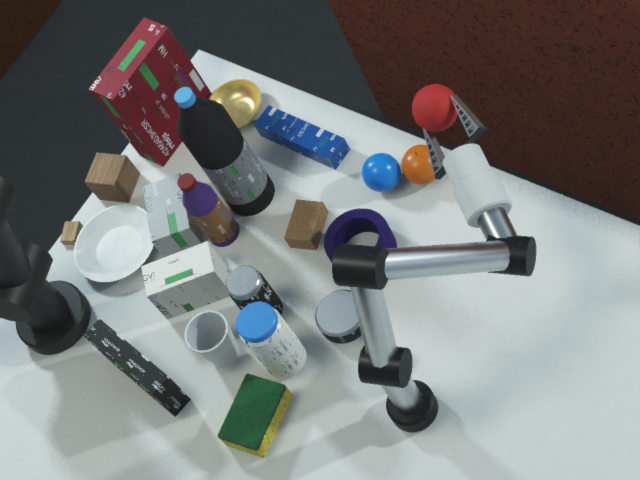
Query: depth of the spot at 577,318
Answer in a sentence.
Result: By my estimate, the spot at 577,318 is 2.2 metres from the camera.
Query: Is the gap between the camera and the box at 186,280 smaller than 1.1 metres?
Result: no
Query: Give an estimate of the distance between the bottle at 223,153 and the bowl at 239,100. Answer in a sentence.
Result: The bottle at 223,153 and the bowl at 239,100 are 0.3 metres apart.
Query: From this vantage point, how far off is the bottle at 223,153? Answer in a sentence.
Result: The distance between the lens and the bottle at 223,153 is 2.3 metres.
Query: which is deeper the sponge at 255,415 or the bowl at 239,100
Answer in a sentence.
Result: Of the two, the sponge at 255,415 and the bowl at 239,100, the farther is the bowl.
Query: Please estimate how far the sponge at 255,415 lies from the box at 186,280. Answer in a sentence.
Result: The distance of the sponge at 255,415 from the box at 186,280 is about 0.3 metres.
